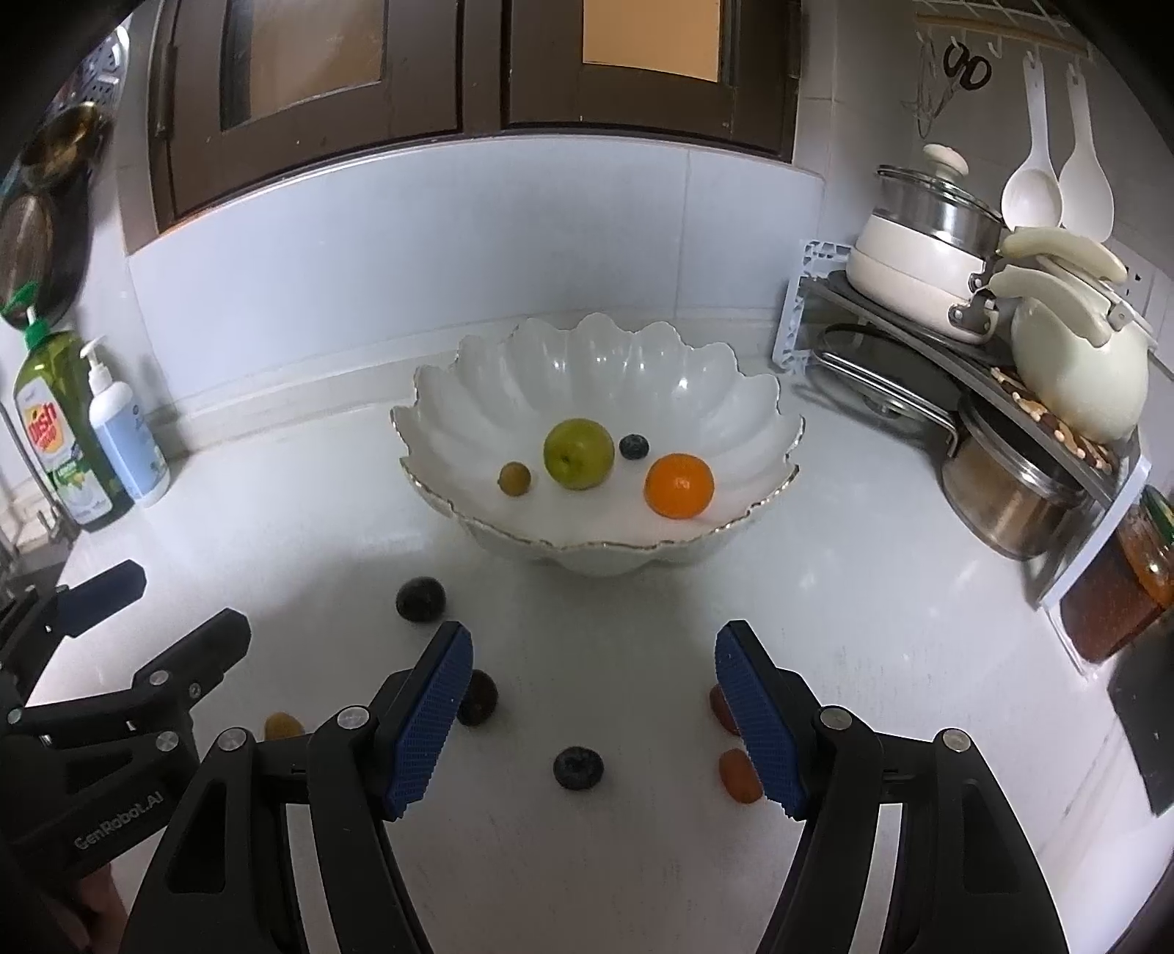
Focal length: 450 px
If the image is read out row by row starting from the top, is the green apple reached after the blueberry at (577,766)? no
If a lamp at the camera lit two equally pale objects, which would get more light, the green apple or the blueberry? the blueberry
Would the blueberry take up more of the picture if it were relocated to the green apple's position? no
